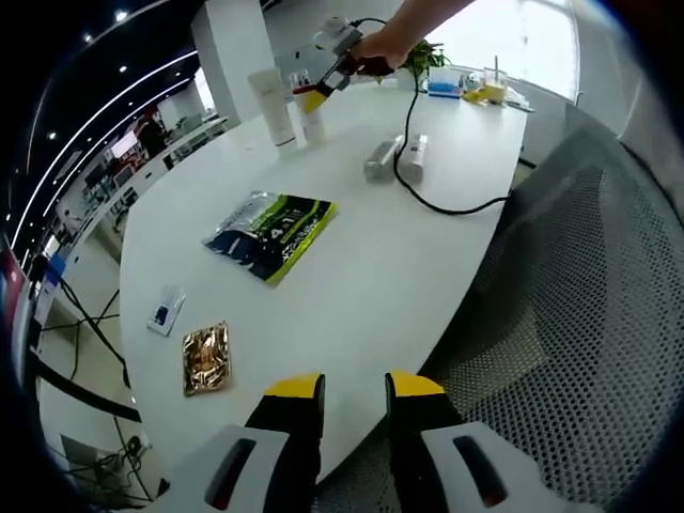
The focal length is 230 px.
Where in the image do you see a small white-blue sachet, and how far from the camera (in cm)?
(162, 309), 20.3 cm

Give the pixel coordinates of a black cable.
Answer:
(450, 212)

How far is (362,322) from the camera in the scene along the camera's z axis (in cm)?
16.6

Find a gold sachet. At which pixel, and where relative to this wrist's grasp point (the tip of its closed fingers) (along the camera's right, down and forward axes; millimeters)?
[203, 359], offset (-132, 30, 36)

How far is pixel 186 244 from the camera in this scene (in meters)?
0.27

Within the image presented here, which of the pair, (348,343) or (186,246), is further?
(186,246)

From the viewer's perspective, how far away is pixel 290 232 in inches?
9.30

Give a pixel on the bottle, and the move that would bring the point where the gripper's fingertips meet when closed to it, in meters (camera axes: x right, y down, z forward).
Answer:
[314,122], offset (-0.068, -0.329, 0.231)

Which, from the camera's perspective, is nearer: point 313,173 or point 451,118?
point 313,173

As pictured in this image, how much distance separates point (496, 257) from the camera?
0.19m

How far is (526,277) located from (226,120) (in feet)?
8.92

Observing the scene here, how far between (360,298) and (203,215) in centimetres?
31.4

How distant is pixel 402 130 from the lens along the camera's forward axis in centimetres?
39.9

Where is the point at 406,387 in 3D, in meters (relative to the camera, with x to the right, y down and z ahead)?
(0.024, 0.053, 0.090)

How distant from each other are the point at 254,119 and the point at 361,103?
0.57 meters

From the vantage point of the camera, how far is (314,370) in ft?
0.49

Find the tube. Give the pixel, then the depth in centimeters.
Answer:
(269, 105), 29.3 centimeters

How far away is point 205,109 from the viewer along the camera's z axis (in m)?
3.11

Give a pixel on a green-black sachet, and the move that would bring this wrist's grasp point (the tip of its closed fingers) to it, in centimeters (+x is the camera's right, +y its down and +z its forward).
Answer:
[269, 229], offset (-9.3, -9.8, 12.2)

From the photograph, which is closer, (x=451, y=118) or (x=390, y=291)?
(x=390, y=291)

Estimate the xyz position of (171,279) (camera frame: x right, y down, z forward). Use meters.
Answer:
(-0.245, 0.012, 0.233)

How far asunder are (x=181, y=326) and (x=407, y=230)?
260 millimetres

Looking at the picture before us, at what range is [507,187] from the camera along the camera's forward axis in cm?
24.3
